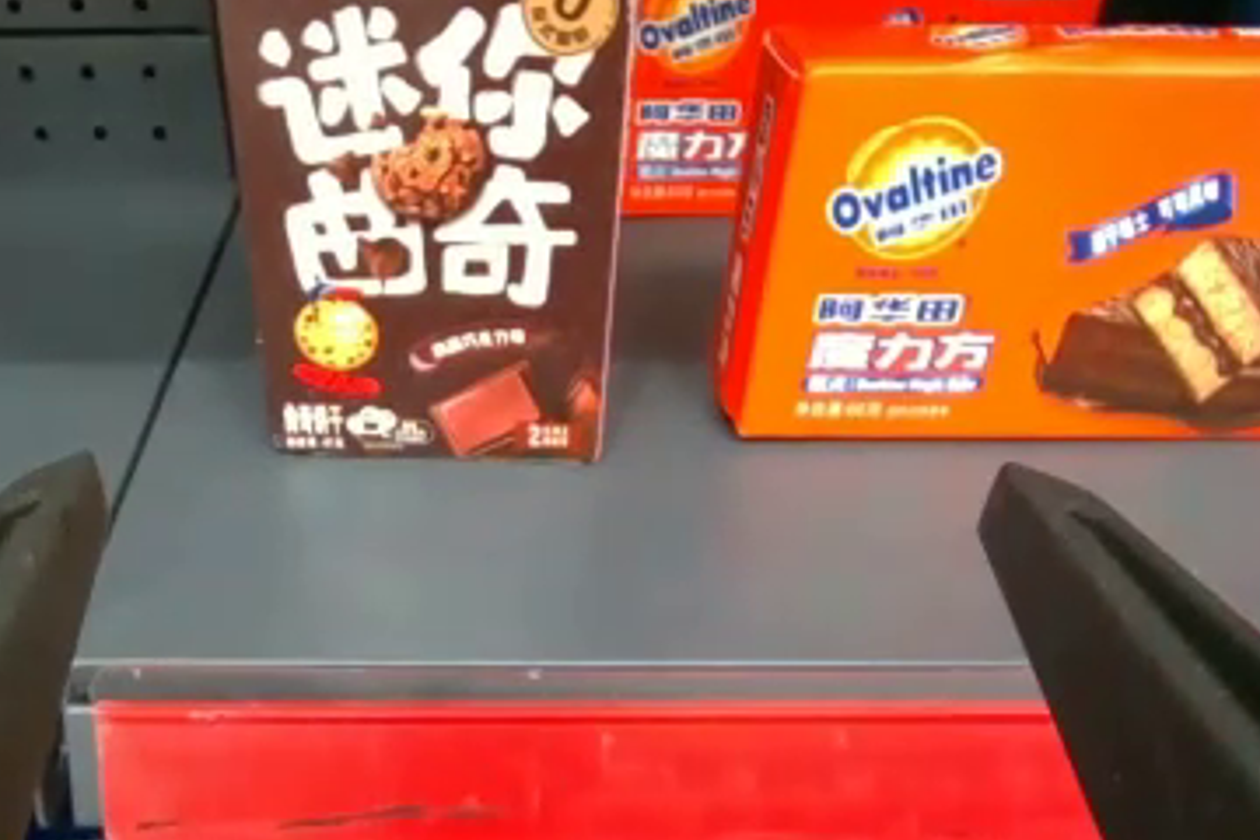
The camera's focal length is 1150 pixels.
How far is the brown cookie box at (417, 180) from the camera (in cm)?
26.2
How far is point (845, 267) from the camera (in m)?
0.288
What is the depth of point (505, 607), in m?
0.265
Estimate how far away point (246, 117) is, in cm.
25.4
